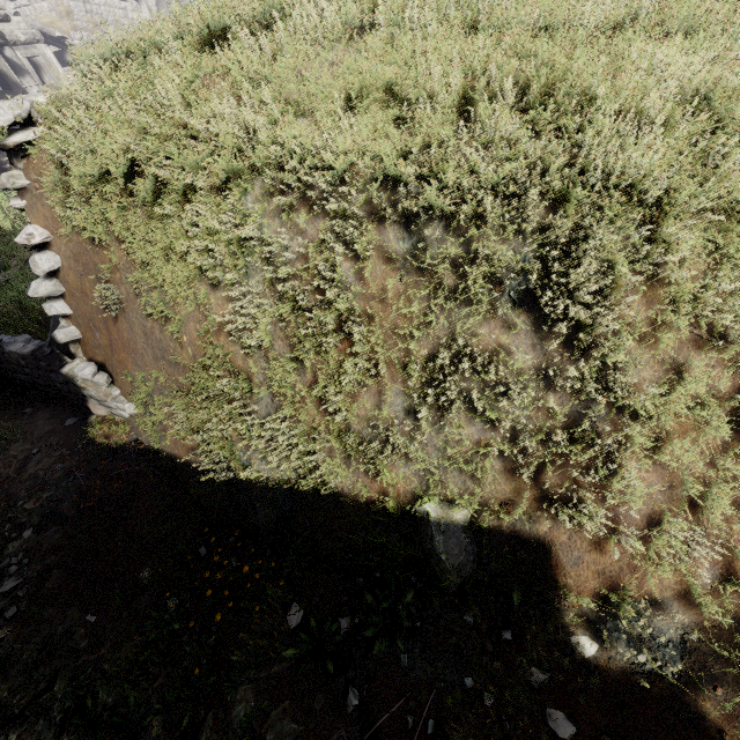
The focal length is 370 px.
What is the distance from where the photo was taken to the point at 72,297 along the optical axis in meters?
4.05

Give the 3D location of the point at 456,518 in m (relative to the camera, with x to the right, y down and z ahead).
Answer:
(0.58, 0.99, 2.47)

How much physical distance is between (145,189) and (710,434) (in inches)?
158

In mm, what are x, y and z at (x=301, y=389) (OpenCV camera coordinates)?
(-520, 144, 2799)

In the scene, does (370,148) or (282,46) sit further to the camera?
(282,46)

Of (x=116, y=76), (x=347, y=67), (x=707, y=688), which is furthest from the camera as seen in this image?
(x=116, y=76)

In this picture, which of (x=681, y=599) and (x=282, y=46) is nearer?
(x=681, y=599)

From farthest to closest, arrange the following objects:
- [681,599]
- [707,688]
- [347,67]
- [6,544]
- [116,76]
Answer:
[6,544], [116,76], [347,67], [681,599], [707,688]

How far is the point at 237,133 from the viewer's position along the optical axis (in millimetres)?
2449

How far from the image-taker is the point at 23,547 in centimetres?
341

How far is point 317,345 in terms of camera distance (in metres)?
2.75

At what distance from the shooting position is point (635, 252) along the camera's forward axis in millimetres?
2137

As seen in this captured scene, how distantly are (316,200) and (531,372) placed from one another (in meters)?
1.78

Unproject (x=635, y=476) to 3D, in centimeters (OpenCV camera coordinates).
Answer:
(149, 60, 207)

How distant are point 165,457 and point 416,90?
3939mm

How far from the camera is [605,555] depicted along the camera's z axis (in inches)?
86.3

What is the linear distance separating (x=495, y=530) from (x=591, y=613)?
0.65m

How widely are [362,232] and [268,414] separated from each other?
61.7 inches

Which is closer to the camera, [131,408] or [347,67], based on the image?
[347,67]

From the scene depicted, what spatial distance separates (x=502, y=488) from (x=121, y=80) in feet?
13.6

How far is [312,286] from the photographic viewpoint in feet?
8.54

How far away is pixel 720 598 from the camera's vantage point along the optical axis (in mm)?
2041

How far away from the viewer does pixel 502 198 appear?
2.29m
